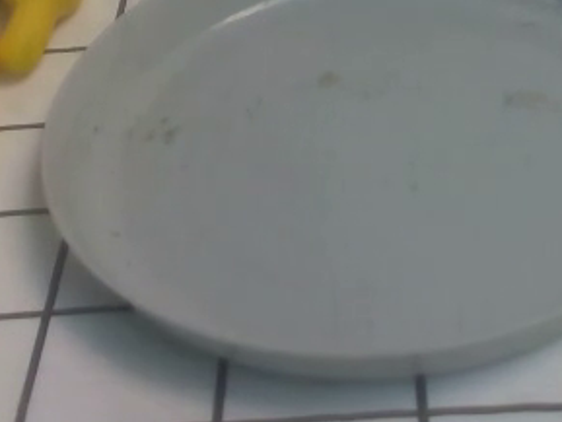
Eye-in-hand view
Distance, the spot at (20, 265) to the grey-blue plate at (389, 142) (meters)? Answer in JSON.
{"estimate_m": 0.112}
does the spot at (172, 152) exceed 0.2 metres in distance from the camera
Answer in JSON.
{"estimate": true}
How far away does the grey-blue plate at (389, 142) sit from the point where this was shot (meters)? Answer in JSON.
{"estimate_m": 0.349}
